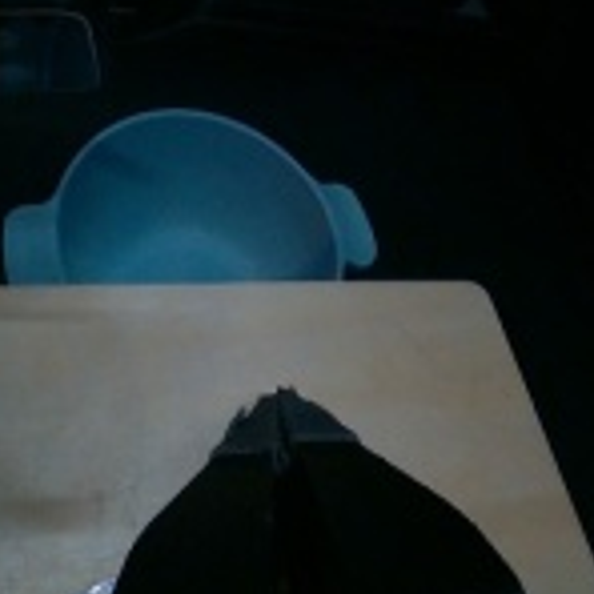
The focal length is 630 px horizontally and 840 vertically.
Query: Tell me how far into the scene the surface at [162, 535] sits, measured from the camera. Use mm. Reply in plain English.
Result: The surface at [162, 535] lies at roughly 86 millimetres from the camera.
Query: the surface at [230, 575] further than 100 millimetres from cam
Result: No.
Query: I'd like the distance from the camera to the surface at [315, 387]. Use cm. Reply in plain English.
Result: In camera coordinates, the surface at [315, 387] has a depth of 15.8 centimetres.
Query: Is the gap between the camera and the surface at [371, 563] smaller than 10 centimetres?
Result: Yes.
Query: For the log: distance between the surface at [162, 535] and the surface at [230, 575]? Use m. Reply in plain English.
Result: The direct distance between the surface at [162, 535] and the surface at [230, 575] works out to 0.013 metres.
